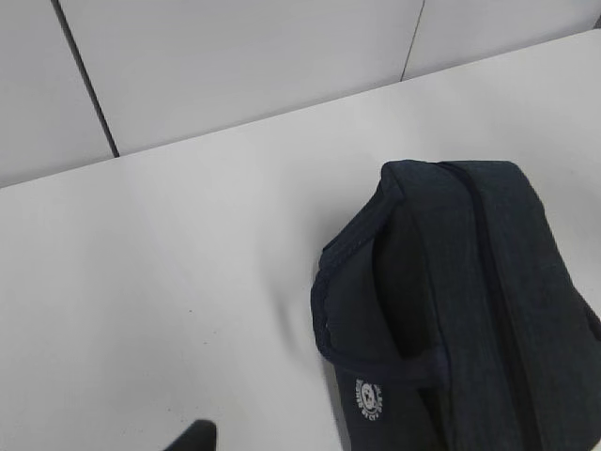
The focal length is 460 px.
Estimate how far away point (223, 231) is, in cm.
53.4
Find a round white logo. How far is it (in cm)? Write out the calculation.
Position in the image: (368, 394)
Opposite edges: (369, 383), (369, 419)
Size in the image = 419 - 383 = 36 px
True size: about 3.0 cm
Depth = focal length * true size / size in the image = 460 * 3.0 / 36 = 38.3 cm
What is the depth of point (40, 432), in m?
0.416
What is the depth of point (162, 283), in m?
0.496
